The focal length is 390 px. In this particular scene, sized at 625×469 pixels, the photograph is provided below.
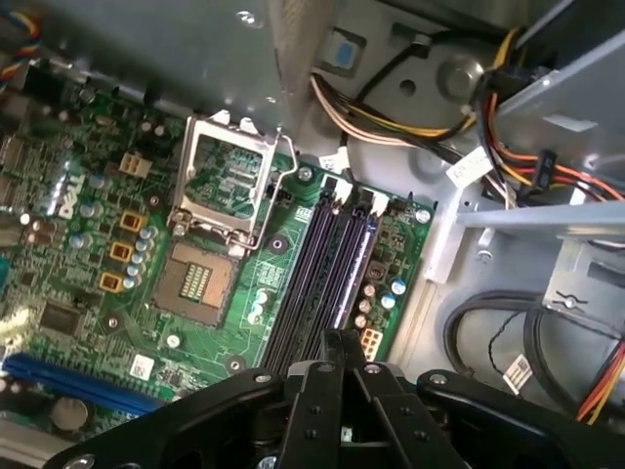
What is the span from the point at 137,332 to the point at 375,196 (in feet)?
0.517

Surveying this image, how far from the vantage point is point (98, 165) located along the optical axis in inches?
8.66

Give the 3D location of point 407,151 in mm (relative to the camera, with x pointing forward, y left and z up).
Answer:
(233, -57, 53)

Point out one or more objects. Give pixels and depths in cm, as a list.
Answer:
- open CPU socket [229, 180]: 22.1 cm
- ram [354, 265]: 21.6 cm

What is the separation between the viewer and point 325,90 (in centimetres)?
20.7

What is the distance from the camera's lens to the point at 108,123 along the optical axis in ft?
0.713

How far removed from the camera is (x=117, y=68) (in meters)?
0.197

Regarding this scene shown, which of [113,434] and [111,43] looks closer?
[113,434]

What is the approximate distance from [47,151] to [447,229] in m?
0.237

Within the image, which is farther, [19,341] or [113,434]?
[19,341]

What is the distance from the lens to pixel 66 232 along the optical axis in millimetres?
221

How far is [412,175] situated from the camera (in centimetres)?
23.4

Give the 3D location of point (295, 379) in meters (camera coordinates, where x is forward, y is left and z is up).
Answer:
(0.119, 0.006, -0.043)

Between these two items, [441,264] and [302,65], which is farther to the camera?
[441,264]

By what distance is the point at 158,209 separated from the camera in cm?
22.1

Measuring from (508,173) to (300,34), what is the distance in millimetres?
130

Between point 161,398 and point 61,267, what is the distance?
0.316 feet

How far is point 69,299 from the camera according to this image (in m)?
0.223
